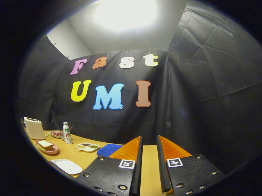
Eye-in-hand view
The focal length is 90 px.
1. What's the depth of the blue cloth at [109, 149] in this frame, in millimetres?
398 mm or so.
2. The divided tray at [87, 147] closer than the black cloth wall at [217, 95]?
No.
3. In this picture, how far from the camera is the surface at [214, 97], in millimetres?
About 312 mm from the camera.
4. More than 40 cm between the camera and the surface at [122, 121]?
Yes.
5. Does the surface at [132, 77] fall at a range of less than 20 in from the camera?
No.
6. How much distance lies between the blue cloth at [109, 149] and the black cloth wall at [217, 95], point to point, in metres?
Around 0.66 m.
